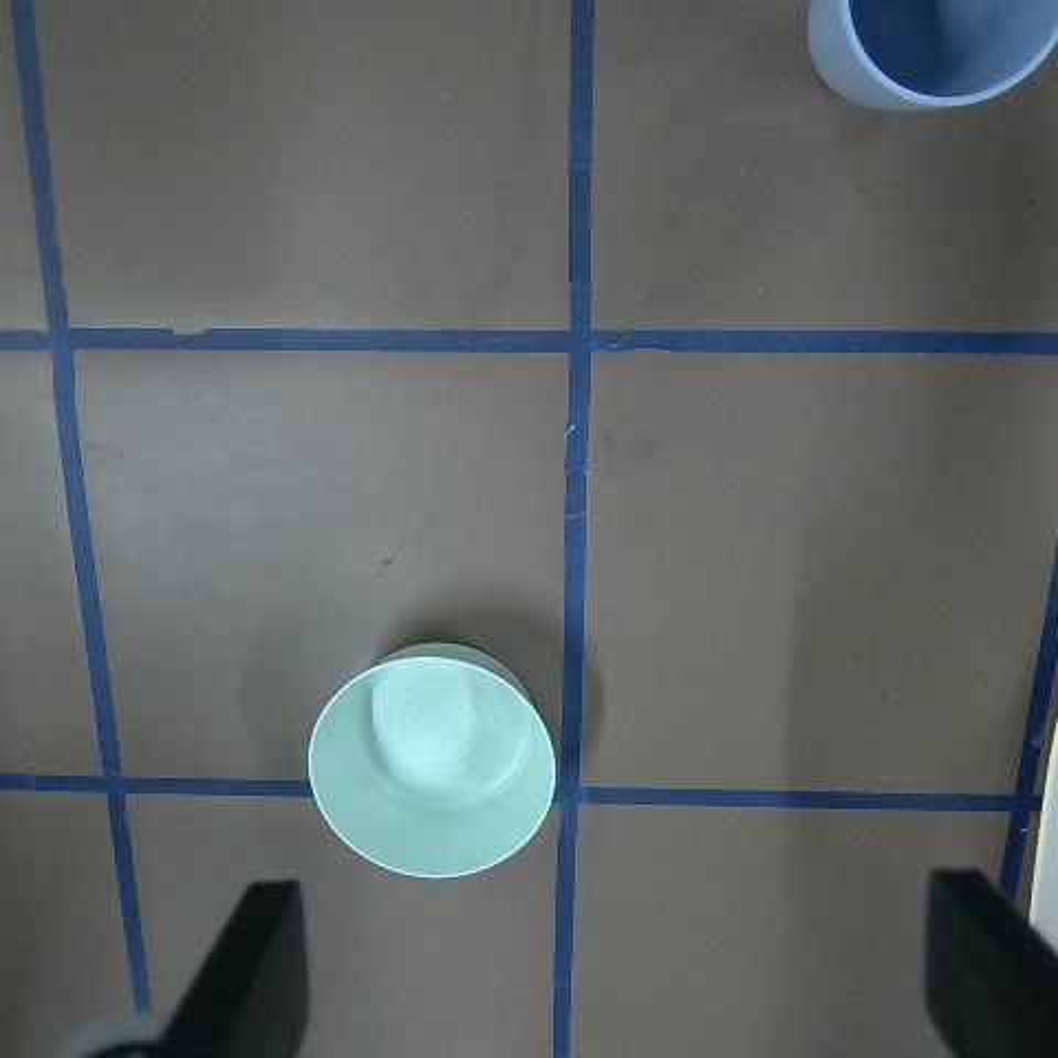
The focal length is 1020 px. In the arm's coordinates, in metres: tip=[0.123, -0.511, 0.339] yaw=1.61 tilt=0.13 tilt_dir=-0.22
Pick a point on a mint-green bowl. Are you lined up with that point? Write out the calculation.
Mint-green bowl: pixel (433, 770)
Spot straight below the gripper: (585, 493)
Offset right in the picture ≈ -0.082 m
Offset up in the picture ≈ -0.148 m
Picture right, in the arm's axes = (cos(yaw), sin(yaw)) = (cos(1.61), sin(1.61)) = (-0.039, 0.999)
Picture up, in the arm's axes = (-sin(yaw), cos(yaw)) = (-0.999, -0.039)
Move = offset right * picture right + offset up * picture up = -0.082 * (-0.039, 0.999) + (-0.148) * (-0.999, -0.039) = (0.151, -0.076) m
Target = tip + move = (0.123, -0.511) + (0.151, -0.076) = (0.274, -0.587) m
Distance to move = sqrt(0.151^2 + (-0.076)^2) = 0.169 m
Lined up (within 0.02 m)? 0.169 >= 0.02, so no
